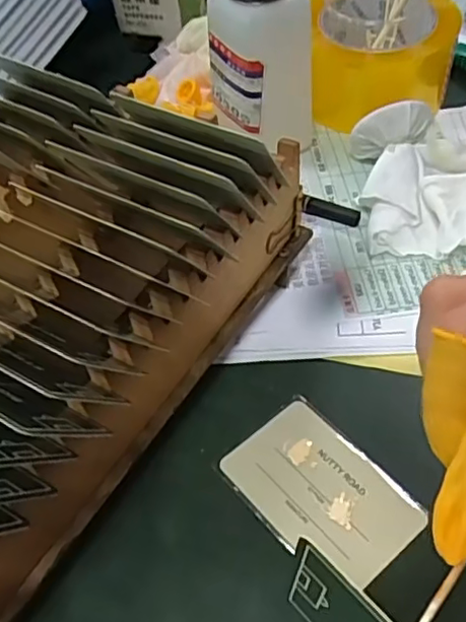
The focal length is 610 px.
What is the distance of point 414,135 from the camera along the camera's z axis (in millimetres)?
394

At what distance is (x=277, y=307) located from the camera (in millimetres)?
345

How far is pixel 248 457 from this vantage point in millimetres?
290

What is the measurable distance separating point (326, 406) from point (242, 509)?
68 millimetres

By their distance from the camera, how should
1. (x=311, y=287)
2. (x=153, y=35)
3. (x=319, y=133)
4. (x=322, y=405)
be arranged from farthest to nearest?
(x=153, y=35)
(x=319, y=133)
(x=311, y=287)
(x=322, y=405)

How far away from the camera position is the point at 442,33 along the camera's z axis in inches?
15.85

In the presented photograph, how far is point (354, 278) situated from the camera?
1.169 ft

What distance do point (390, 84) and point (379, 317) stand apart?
7.04 inches

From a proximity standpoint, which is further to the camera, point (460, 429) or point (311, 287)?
point (311, 287)

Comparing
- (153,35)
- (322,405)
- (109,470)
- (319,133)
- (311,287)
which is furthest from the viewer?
(153,35)

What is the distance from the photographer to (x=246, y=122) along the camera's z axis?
0.393 metres

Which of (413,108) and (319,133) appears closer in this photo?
(413,108)

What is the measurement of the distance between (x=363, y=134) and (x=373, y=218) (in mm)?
61

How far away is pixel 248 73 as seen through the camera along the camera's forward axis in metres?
0.367

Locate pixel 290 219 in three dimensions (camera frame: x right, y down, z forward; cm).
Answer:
(3.2, -5.0, 33.9)

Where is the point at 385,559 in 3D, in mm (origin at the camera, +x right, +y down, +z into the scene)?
(64, 105, 254)

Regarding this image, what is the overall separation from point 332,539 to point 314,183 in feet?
0.774

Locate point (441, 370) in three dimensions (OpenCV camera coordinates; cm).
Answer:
(5.6, 1.6, 16.4)

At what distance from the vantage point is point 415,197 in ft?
1.218

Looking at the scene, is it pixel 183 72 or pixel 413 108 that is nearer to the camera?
pixel 413 108

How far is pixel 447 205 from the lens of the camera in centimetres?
35.9

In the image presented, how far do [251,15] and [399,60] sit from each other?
0.108m

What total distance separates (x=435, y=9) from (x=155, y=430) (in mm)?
328
